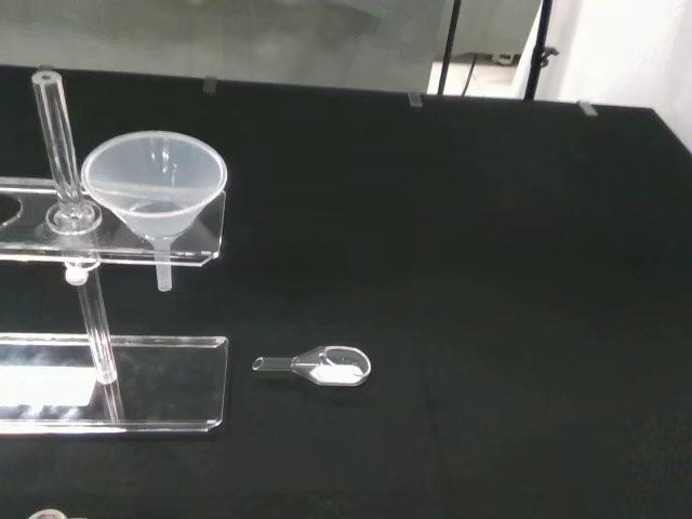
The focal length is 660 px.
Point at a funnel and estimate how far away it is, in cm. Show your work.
Location: (157, 178)
Opposite edges: (126, 224), (219, 155)
Apparent size = √((219 − 126)² + (224 − 155)²) = 116 px
Actual size ≈ 8.1 cm
Depth = focal length × actual size ÷ apparent size = 660 × 8.1 ÷ 116 = 46.1 cm
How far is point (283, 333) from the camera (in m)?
0.635
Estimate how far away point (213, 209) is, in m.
0.466
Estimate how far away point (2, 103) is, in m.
0.875
